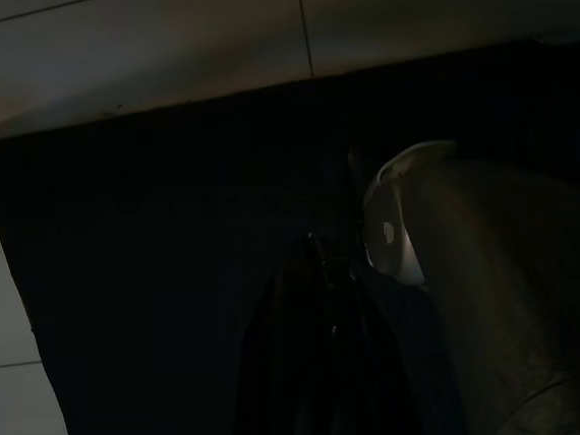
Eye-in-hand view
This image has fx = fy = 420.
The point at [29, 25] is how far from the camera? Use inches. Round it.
23 inches.

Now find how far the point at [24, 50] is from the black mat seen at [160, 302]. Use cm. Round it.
42 centimetres.

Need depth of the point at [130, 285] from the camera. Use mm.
654 millimetres.

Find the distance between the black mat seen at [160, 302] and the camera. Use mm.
656 millimetres.

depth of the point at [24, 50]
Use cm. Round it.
59 centimetres.

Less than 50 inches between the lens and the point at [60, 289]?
Yes.

